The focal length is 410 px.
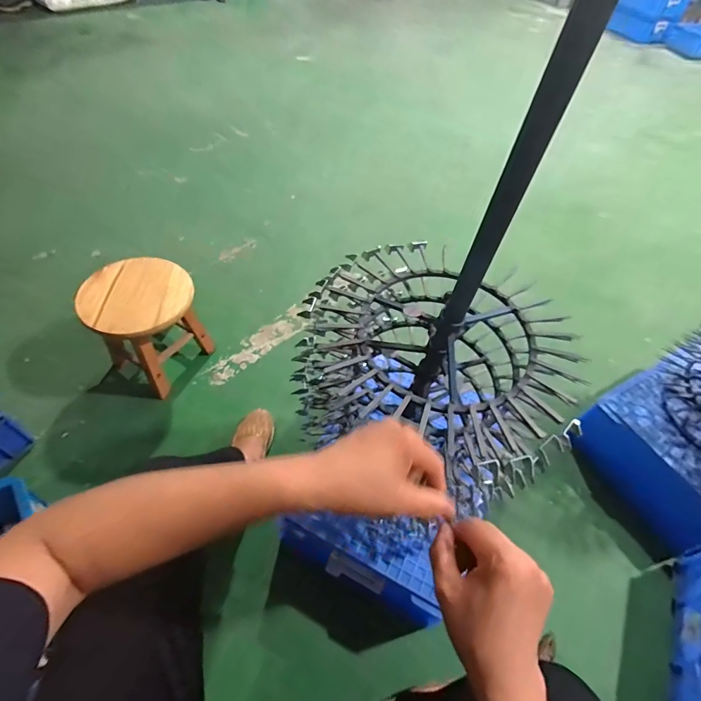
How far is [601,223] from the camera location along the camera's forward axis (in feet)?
5.226

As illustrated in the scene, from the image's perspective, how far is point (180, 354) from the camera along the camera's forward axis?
46.19 inches

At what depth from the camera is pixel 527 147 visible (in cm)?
32.1

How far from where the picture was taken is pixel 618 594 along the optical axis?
0.814 m

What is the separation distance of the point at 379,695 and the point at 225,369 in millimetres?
788

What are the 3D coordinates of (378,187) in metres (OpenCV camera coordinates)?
(0.112, -0.656, 1.631)

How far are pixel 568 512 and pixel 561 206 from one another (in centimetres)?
128.9

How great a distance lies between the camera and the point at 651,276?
4.820 ft

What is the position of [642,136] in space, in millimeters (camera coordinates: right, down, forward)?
(1413, -1037, 1967)

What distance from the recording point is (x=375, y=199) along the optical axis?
5.251 ft

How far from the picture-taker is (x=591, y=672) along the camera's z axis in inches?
28.83

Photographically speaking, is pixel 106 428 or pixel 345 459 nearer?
pixel 345 459

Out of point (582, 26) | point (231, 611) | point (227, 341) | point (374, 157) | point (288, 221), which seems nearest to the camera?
point (582, 26)

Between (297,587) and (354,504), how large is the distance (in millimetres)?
628

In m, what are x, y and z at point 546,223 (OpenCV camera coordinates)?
(0.815, -0.527, 1.691)

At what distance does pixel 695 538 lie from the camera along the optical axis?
829 millimetres

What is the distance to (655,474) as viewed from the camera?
0.882 m

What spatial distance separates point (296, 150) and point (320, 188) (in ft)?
0.671

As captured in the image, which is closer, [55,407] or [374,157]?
[55,407]

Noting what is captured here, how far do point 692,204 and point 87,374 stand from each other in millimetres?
2243

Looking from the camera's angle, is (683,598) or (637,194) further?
(637,194)

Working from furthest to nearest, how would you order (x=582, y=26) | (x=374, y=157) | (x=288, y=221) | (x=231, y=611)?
(x=374, y=157) > (x=288, y=221) > (x=231, y=611) > (x=582, y=26)

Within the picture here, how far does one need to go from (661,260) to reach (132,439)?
1797 mm
